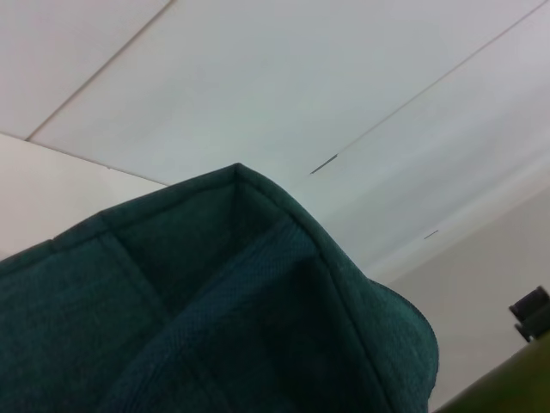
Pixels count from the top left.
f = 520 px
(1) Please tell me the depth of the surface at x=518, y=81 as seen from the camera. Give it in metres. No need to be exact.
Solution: 0.77m
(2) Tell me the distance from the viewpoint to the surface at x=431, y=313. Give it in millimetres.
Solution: 1669mm
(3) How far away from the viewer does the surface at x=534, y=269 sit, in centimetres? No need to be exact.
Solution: 157cm
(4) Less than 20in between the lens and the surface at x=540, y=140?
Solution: no
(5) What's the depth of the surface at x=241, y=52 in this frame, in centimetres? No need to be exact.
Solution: 45cm
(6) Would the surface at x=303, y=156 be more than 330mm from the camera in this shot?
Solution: yes
